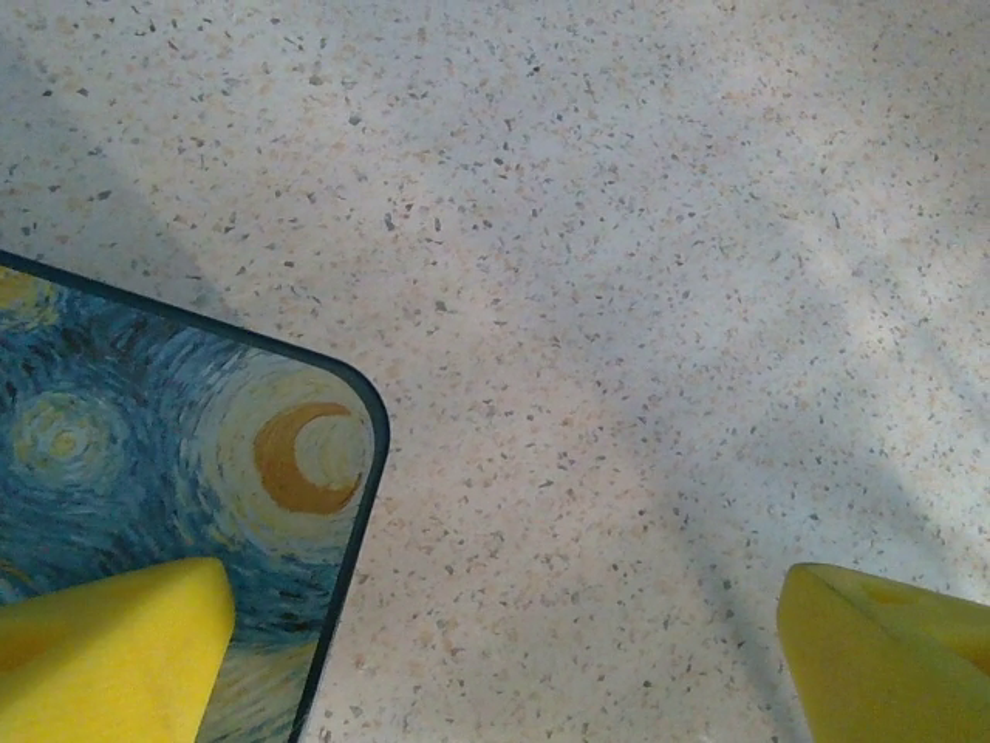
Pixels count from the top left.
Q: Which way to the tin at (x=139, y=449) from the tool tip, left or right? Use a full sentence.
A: From the hand's current position, the tin at (x=139, y=449) is to the left.
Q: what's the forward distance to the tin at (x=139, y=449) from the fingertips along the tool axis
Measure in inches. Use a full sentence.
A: In the gripper's forward direction, the gap from the tips to the tin at (x=139, y=449) measures 0.5 inches.
